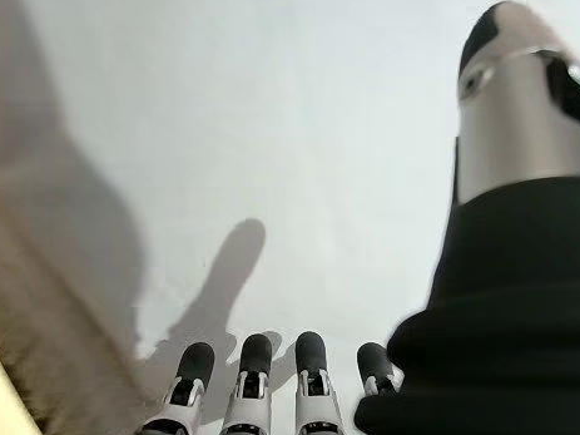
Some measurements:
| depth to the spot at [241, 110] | 0.19 m |
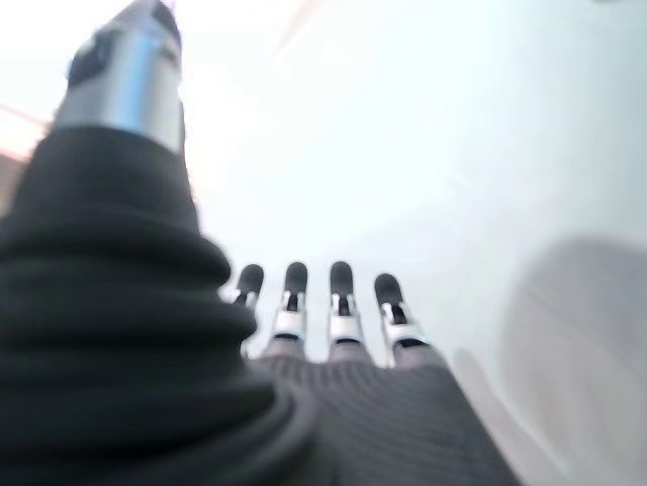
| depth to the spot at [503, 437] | 0.24 m |
